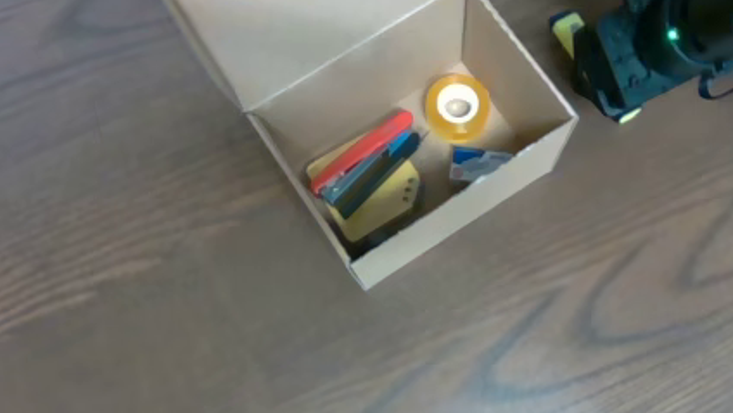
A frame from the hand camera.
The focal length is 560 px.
**Sweeping the lid at (274,23) away from the yellow tape roll at (457,99) means moving it which way in the image, left or right?**
left

**After swapping the positions of the yellow tape roll at (457,99) and the lid at (274,23) in an editor, which side of the lid at (274,23) is the yellow tape roll at (457,99) on, right or left?**
left

**If the robot collected items in top-down order as shown in the photo, which of the yellow tape roll at (457,99) or the lid at (274,23) would be collected earlier?**
the lid

